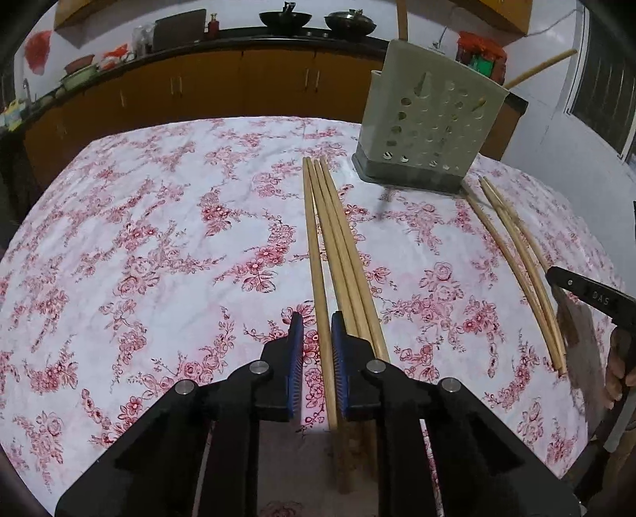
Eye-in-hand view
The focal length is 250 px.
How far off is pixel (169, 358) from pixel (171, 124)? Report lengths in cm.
36.3 centimeters
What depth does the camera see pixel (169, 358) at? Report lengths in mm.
The camera is 107 millimeters from pixel (169, 358).
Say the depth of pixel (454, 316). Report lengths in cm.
About 14.6 centimeters from the camera.
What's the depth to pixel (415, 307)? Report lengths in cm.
The camera is 14.8 centimeters from pixel (415, 307).
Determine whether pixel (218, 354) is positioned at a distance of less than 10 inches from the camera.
Yes
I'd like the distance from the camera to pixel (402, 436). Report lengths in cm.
It's about 4.8 centimeters away.
